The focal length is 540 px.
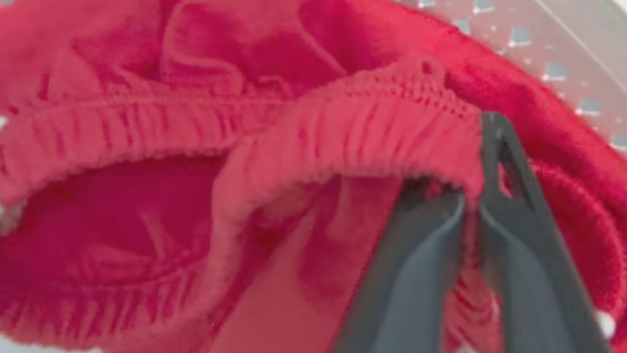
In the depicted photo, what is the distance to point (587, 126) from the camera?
0.132 meters

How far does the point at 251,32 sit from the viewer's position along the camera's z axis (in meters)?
0.149

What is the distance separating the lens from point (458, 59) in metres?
0.139

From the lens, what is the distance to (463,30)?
141 mm

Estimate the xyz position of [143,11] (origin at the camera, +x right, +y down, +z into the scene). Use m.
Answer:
(-0.043, -0.043, 0.149)

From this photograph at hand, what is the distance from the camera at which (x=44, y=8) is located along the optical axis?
0.141 metres

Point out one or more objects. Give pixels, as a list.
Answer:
- plain red garment [190,85]

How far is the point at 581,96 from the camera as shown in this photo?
0.128 meters

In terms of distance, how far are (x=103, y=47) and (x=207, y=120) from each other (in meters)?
0.033

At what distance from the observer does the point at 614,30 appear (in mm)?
104

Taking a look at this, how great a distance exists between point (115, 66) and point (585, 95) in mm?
118

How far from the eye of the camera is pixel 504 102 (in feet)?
0.452

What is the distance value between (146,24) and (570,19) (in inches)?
4.21

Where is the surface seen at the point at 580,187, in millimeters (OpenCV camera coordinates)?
(69, 4, 132)
